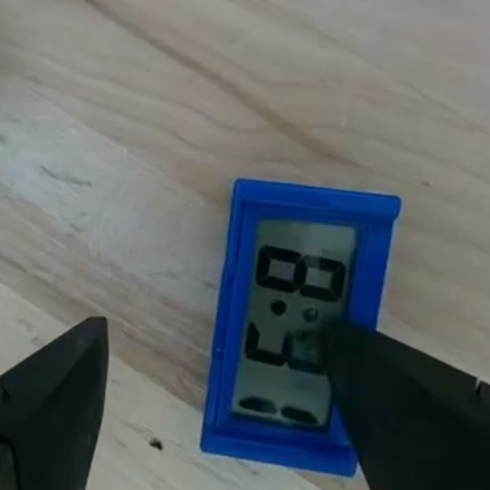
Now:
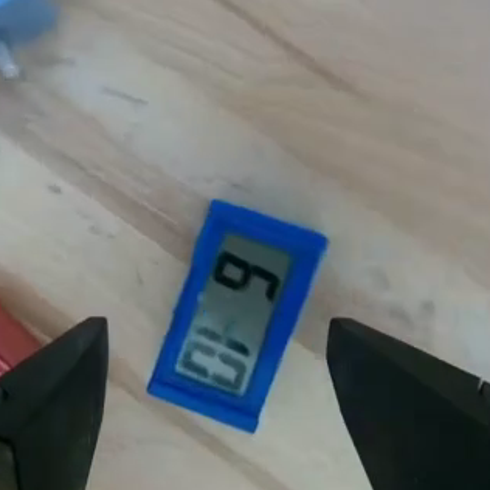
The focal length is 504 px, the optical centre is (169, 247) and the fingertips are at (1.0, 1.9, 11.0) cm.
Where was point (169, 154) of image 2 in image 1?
[126, 247]
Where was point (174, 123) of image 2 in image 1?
[129, 209]
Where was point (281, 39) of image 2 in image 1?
[258, 105]
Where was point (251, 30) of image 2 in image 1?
[221, 93]
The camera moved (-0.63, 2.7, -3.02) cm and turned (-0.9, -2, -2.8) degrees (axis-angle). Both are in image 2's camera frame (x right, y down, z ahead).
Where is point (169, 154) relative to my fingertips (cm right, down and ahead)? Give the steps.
Match in image 1: (126, 247)
Lens distortion: small
Without the rotation = (126, 247) rotated by (0.9, 2, 2.8) degrees = (144, 237)
Parallax in y = 237 - 154 = 83 px
Pixels from centre = 237 - 247 = -10 px
Depth = (focal length * move down - pixels from centre * move ahead) / parallax = (504 * 2.7 - (-10) * (-3.02)) / 83 = (1360.8 - 30.2) / 83 = 1330.6 / 83 = 16.0 cm
Right of the camera = (x - centre x) * depth / focal length = (169 - 169) * 16.0 / 504 = 0.0 cm
Down from the camera = (y - centre y) * depth / focal length = (154 - 247) * 16.0 / 504 = -3.0 cm
From the fingertips = (right, down, depth) - fingertips = (0.0, -3.0, 16.0) - (1.0, 1.9, 11.0) = (-1.0, -4.9, 5.0) cm
Between the fingers? no
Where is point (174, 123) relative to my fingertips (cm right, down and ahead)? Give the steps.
Match in image 1: (129, 209)
Lens distortion: small
Without the rotation = (129, 209) rotated by (0.9, 2, 2.8) degrees = (149, 200)
Parallax in y = 200 - 123 = 77 px
Pixels from centre = 200 - 247 = -47 px
Depth = (focal length * move down - pixels from centre * move ahead) / parallax = (504 * 2.7 - (-47) * (-3.02)) / 77 = (1360.8 - 141.94) / 77 = 1218.86 / 77 = 15.8 cm
Right of the camera = (x - centre x) * depth / focal length = (174 - 169) * 15.8 / 504 = 0.2 cm
Down from the camera = (y - centre y) * depth / focal length = (123 - 247) * 15.8 / 504 = -3.9 cm
From the fingertips = (right, down, depth) - fingertips = (0.2, -3.9, 15.8) - (1.0, 1.9, 11.0) = (-0.8, -5.8, 4.8) cm
Between the fingers? no
